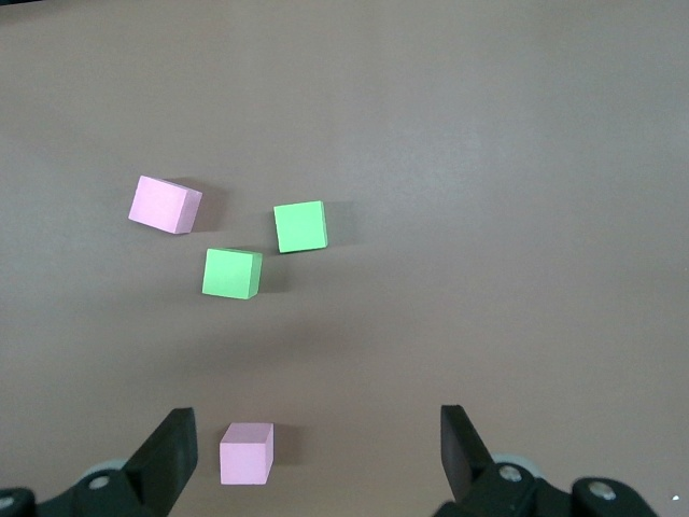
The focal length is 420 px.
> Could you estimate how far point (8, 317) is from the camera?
607 mm
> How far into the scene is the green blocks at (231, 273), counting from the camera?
535 mm
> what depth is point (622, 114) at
571 mm
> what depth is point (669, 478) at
621 mm
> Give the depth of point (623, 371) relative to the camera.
606 mm
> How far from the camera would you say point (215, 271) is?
536 mm
